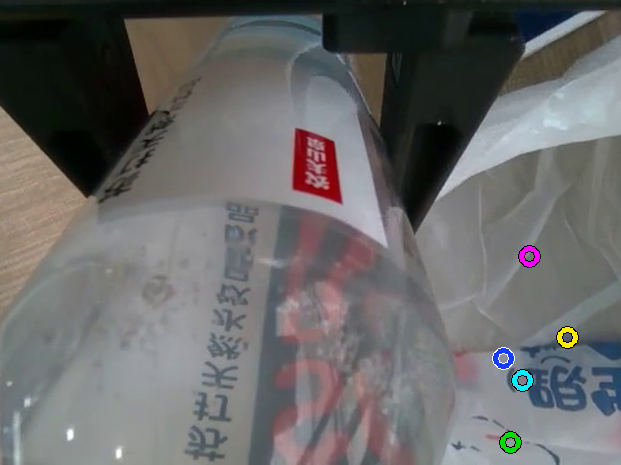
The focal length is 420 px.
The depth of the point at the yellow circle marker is 0.234 metres.
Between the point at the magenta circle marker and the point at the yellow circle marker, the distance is 0.051 metres.
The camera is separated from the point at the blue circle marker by 0.257 metres.
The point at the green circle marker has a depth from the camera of 0.228 metres.
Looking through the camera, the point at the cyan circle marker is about 0.246 metres away.
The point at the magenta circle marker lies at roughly 0.233 metres from the camera.
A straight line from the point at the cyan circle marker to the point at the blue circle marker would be 0.016 metres long.
